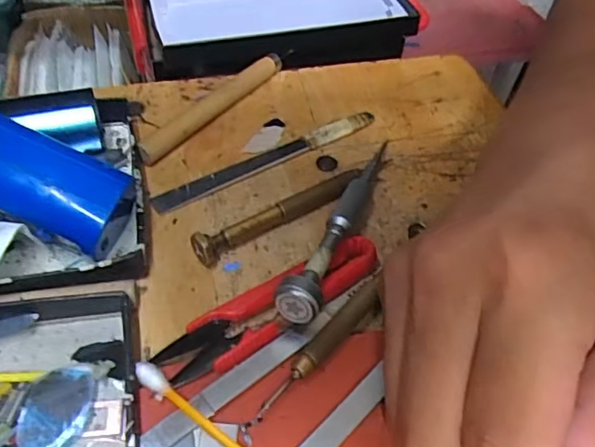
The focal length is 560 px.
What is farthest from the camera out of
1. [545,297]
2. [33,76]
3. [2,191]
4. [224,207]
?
[33,76]

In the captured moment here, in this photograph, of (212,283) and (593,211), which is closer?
(593,211)

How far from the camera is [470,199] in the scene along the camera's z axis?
18.4 cm

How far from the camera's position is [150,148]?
0.269 metres

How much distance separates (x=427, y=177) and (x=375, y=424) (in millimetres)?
134

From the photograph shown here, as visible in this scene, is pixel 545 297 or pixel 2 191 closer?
pixel 545 297

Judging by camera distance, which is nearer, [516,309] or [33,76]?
[516,309]

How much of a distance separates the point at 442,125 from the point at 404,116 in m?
0.022

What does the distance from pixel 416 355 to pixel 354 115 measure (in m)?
0.177

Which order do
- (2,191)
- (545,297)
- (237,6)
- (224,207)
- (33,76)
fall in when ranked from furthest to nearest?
(33,76), (237,6), (224,207), (2,191), (545,297)

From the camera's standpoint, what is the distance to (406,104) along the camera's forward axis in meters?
0.320

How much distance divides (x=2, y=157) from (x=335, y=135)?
15.7 cm

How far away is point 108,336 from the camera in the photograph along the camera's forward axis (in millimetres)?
207

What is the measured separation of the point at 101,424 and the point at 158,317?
0.152 feet

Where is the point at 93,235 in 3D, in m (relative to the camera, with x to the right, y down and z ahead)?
(-0.076, 0.004, 0.209)

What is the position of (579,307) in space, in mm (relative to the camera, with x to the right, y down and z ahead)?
(67, 20, 133)

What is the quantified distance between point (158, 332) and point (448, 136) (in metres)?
0.184

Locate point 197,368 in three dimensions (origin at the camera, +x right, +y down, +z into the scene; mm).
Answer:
(-36, 52, 200)

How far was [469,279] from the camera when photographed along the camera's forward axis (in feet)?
0.479

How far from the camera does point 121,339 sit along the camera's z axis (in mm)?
206

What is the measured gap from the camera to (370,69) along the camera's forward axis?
341 millimetres

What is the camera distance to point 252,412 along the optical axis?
0.626 feet

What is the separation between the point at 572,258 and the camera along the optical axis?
0.443ft
